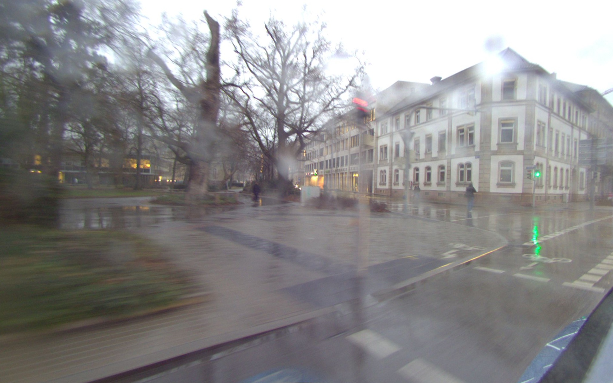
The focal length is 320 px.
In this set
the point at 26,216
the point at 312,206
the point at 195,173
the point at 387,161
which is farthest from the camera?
the point at 387,161

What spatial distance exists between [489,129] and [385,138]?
67.8ft

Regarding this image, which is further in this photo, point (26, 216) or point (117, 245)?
point (26, 216)

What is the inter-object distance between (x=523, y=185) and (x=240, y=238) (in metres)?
30.1

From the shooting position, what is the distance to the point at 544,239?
953 centimetres

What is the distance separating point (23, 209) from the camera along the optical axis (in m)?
5.78

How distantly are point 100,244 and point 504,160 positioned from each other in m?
33.0

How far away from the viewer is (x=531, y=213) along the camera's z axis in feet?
94.0

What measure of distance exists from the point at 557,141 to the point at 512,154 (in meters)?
8.93

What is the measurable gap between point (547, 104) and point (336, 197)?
967 inches

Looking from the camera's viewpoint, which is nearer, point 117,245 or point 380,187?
point 117,245

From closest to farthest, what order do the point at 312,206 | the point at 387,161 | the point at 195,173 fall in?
the point at 312,206, the point at 195,173, the point at 387,161

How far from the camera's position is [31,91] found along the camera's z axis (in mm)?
5323

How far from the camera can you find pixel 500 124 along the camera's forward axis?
29.6m

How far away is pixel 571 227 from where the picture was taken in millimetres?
12211

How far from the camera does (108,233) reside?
6.32 meters

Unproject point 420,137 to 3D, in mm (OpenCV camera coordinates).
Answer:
(15282, -6280, 41211)

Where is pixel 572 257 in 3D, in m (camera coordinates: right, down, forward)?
(6.14, 1.52, 7.19)

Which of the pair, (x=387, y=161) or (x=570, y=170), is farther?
(x=387, y=161)

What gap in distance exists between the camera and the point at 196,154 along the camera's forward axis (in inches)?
825

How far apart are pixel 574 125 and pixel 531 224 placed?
706 inches

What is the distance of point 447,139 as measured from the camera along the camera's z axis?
35.8m

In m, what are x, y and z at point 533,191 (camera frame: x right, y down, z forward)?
(20.92, 0.32, 28.70)
